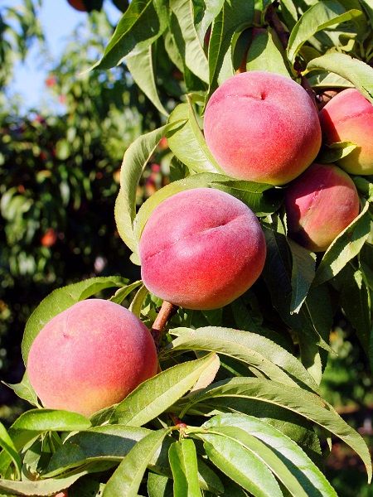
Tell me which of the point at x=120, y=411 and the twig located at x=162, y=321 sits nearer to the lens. point at x=120, y=411
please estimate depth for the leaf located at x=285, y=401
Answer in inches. 20.8
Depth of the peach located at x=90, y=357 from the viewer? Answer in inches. 20.3
